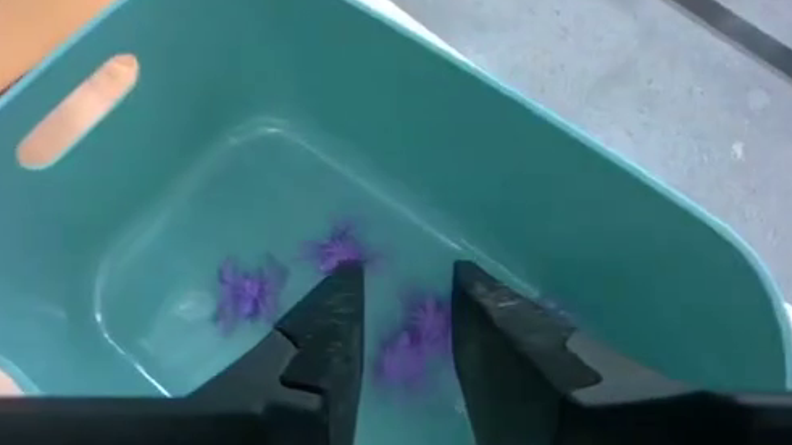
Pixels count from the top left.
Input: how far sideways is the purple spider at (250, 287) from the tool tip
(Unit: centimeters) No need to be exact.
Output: 5 left
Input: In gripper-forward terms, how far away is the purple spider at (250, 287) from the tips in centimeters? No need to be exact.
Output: 8
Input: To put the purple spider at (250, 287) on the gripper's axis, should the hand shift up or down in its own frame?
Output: down
